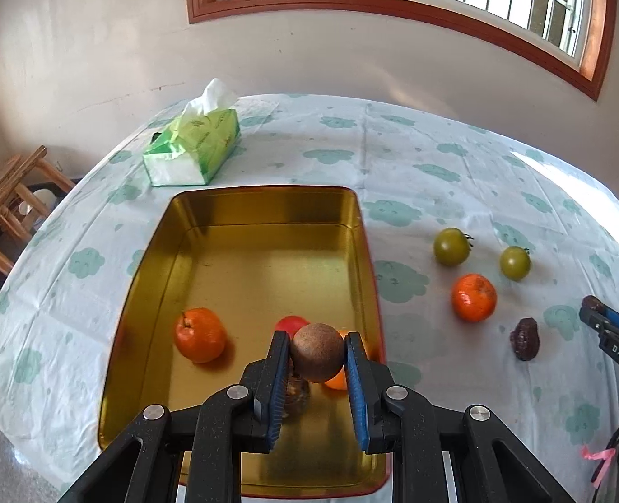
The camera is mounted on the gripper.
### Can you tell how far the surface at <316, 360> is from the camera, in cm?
10.2 cm

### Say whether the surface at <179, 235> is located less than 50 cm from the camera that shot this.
yes

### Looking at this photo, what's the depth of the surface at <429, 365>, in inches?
7.4 in

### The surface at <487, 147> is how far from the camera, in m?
0.441 m

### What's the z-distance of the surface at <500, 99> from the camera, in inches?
27.2 in

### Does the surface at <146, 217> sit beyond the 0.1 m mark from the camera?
yes

